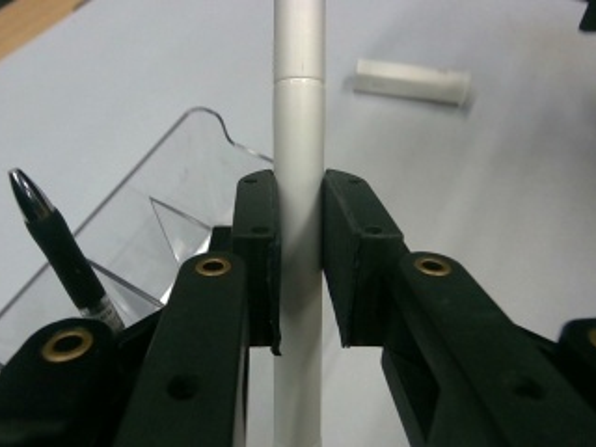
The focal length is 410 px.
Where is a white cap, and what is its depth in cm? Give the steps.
Position in the image: (414, 82)
Opposite edges: (357, 75), (468, 89)
Span in pixels = √((468 − 357)² + (89 − 75)²) = 112 px
Actual span ≈ 8.7 cm
Distance from the camera = focal length × actual span / span in pixels = 410 × 8.7 / 112 = 31.8 cm
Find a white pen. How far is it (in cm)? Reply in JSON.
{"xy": [298, 120], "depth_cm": 8.8}
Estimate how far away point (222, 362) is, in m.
0.05
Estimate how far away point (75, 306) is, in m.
0.16
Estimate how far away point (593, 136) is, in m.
0.31
